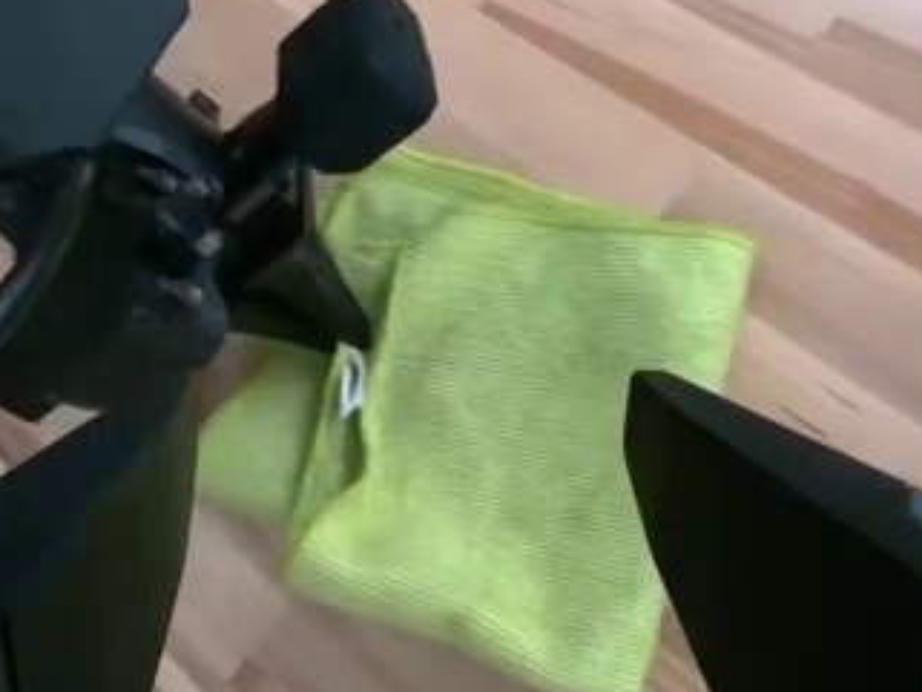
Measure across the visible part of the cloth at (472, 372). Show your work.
Real span ≈ 16.0 cm
Edges: (406, 627), (522, 186)
Span in the image = √((522 − 406)² + (627 − 186)²) = 456 px
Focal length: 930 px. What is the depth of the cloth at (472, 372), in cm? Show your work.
Depth = focal length × real span / span in the image = 930 × 16.0 / 456 = 32.6 cm
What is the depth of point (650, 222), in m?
0.32
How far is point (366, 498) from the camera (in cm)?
32.2
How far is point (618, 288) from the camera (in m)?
0.31
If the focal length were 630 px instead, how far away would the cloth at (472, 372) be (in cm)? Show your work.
Depth = focal length × real span / span in the image = 630 × 16.0 / 456 = 22.1 cm
